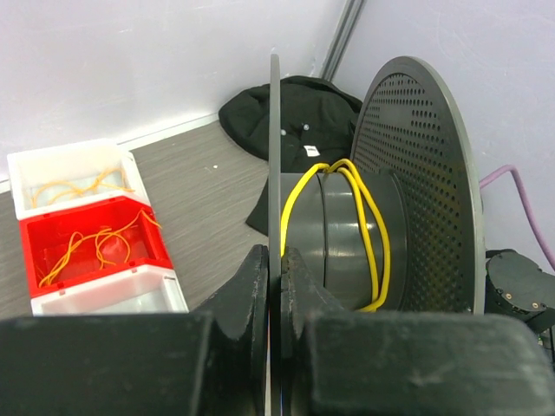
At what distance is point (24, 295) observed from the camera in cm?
53.1

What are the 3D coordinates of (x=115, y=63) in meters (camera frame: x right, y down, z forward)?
(-0.261, -0.233, 0.604)

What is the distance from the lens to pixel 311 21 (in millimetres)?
807

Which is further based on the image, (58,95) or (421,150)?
(58,95)

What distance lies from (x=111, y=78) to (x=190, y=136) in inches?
7.58

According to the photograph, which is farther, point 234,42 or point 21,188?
point 234,42

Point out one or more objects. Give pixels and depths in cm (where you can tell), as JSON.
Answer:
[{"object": "yellow cable", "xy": [371, 227]}, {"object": "black cloth", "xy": [302, 121], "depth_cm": 80.3}]

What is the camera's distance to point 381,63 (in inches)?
33.70

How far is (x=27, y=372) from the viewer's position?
0.031 metres

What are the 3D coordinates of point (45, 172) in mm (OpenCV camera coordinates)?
(-378, -59, 608)

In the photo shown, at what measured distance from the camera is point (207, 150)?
76.0 cm

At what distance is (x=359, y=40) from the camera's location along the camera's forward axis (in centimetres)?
87.7

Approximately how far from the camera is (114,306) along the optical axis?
54.8 cm

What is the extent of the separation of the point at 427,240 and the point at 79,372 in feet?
0.464

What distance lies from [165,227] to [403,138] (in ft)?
1.755

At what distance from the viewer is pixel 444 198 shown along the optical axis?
0.455 feet

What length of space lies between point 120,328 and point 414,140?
15.5 centimetres

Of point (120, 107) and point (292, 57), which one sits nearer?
point (120, 107)
